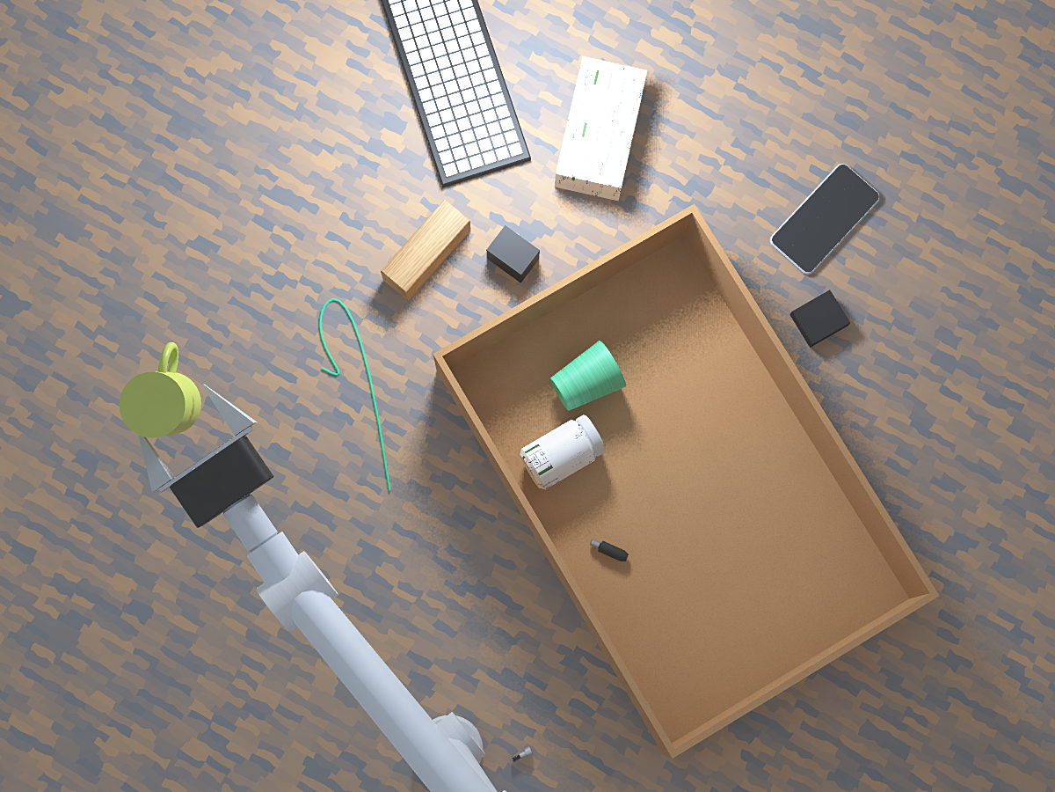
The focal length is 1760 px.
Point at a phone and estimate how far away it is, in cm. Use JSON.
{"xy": [825, 219], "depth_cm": 245.0}
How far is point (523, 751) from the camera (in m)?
2.32
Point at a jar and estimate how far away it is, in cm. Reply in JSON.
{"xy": [562, 451], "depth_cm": 233.1}
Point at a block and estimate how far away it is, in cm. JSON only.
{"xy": [425, 250], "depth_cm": 238.8}
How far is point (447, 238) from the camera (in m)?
2.39
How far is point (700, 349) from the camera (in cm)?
242.1
